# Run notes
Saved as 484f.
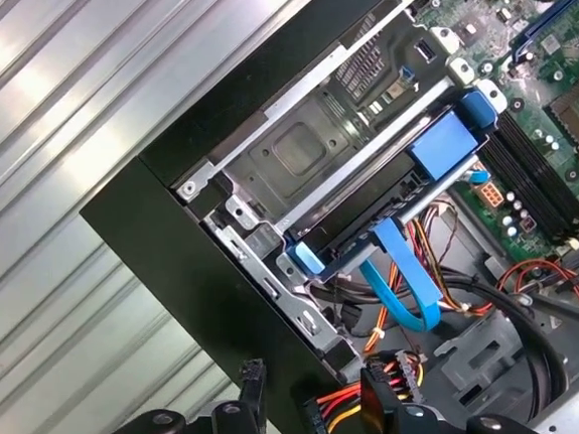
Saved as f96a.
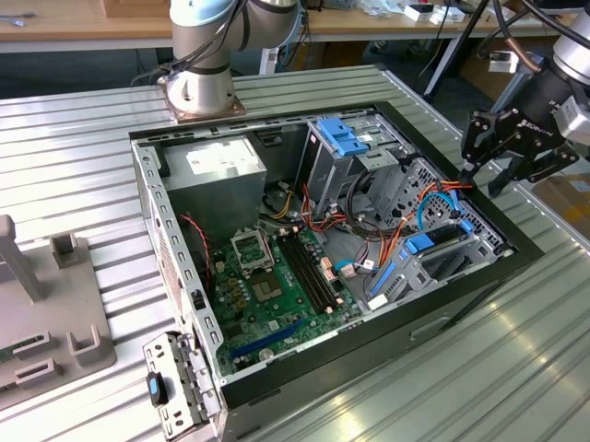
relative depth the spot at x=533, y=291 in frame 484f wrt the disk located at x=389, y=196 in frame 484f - 13.7 cm
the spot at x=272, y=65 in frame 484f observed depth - 16.9 cm
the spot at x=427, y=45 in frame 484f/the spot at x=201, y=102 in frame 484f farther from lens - the spot at x=427, y=45 in frame 484f
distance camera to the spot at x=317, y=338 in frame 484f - 18.2 cm
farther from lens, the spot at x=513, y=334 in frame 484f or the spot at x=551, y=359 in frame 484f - the spot at x=513, y=334 in frame 484f
